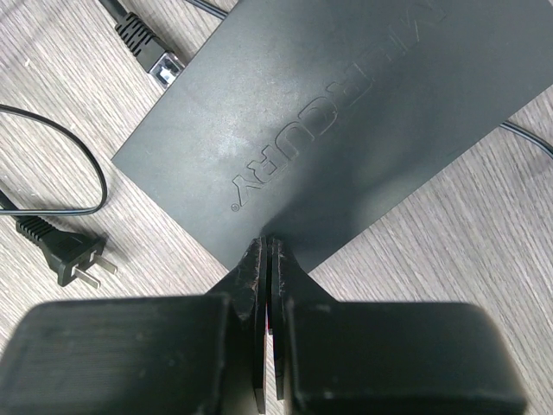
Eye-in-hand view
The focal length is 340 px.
depth at the spot at [310, 225] = 15 cm
depth at the spot at [448, 151] = 13 cm
the spot at [94, 107] distance from viewpoint = 17 cm
depth margin the spot at [34, 101] over the spot at [362, 108] = 4 cm
the spot at [522, 280] observed depth = 17 cm
range to the spot at [155, 257] = 19 cm
d(the spot at [94, 107], the spot at [448, 151]) = 16 cm
